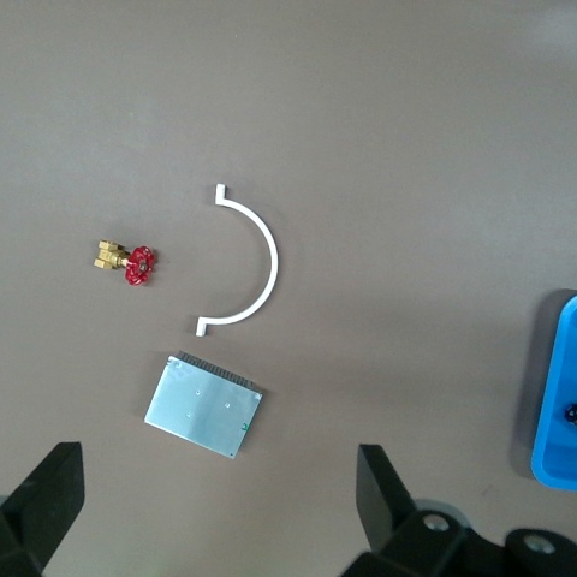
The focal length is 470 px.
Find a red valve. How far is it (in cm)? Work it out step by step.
Pixel: (140, 265)
Endpoints: (130, 282), (149, 249)
Span in pixels = √((149 − 130)² + (282 − 249)²) = 38 px
Actual span ≈ 4.9 cm
Distance = focal length × actual span / span in pixels = 470 × 4.9 / 38 = 60.6 cm
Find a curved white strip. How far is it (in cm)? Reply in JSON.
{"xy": [222, 201], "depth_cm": 59.6}
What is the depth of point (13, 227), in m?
0.63
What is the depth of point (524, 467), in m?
0.64
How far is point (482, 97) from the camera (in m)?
0.58
